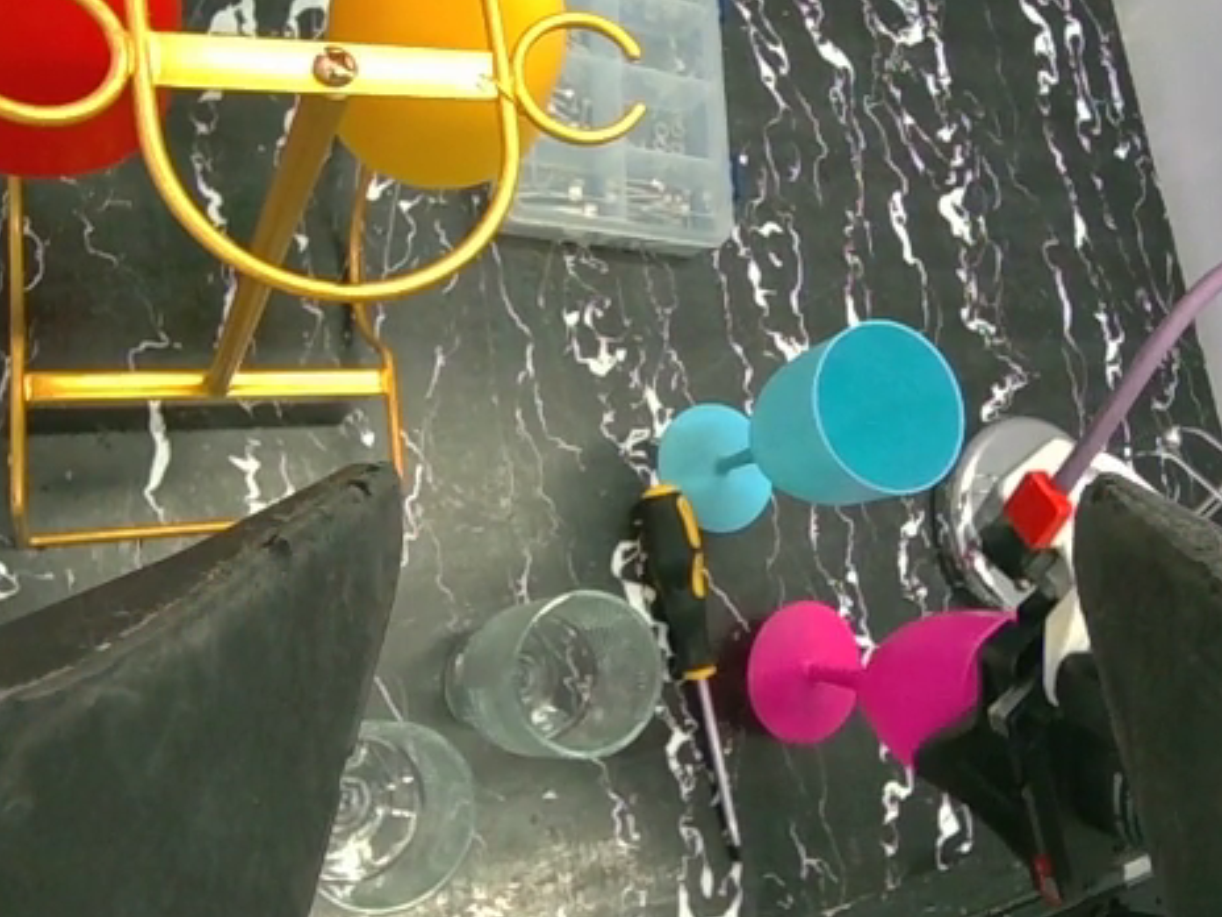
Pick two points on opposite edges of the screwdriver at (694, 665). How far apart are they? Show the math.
Actual size ≈ 20.1 cm
Edge pixels: (659, 485), (733, 857)
Size in the image = √((733 - 659)² + (857 - 485)²) = 379 px
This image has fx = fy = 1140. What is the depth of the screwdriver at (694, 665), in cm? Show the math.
Distance from the camera = focal length × actual size / size in the image = 1140 × 20.1 / 379 = 60.5 cm
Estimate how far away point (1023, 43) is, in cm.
90.1
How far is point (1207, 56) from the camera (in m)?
0.934
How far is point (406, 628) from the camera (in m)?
0.548
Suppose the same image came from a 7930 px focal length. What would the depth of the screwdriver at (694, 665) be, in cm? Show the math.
Distance from the camera = focal length × actual size / size in the image = 7930 × 20.1 / 379 = 420.6 cm
